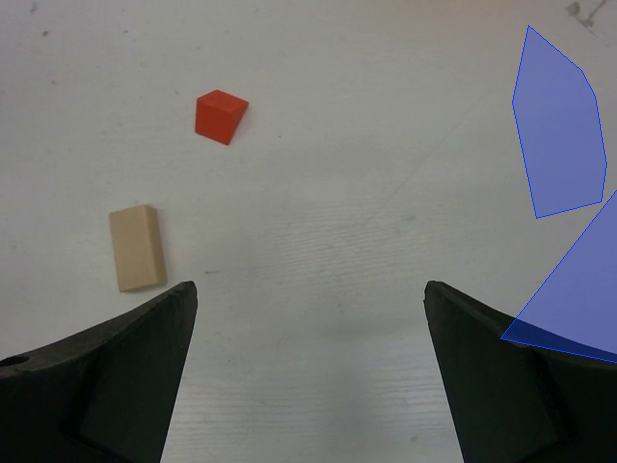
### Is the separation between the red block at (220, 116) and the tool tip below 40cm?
Yes

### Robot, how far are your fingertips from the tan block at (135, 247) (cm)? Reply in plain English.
The Euclidean distance from the gripper fingertips to the tan block at (135, 247) is 16.8cm.

